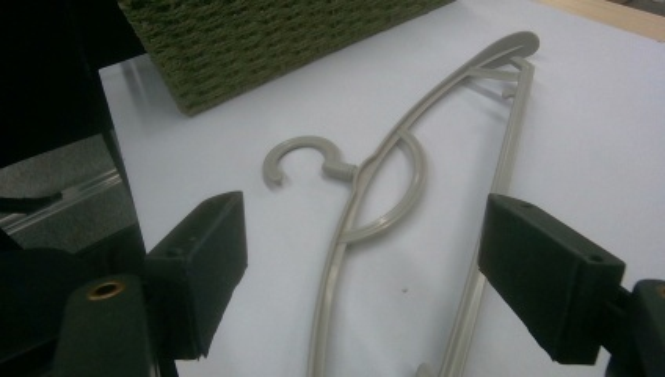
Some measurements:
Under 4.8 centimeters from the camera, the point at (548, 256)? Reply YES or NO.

NO.

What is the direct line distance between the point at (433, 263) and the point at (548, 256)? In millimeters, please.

152 millimeters.

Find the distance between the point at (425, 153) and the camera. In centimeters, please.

28.2 centimeters.

